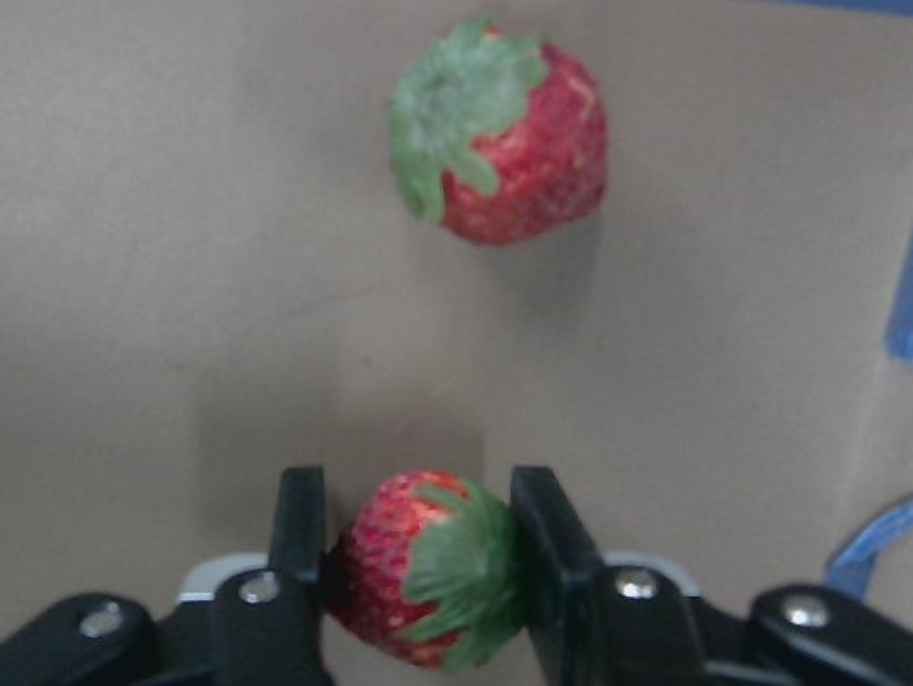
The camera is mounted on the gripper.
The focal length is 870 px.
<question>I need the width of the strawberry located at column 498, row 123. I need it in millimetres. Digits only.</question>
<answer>29</answer>
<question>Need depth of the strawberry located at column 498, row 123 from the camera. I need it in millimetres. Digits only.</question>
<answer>113</answer>
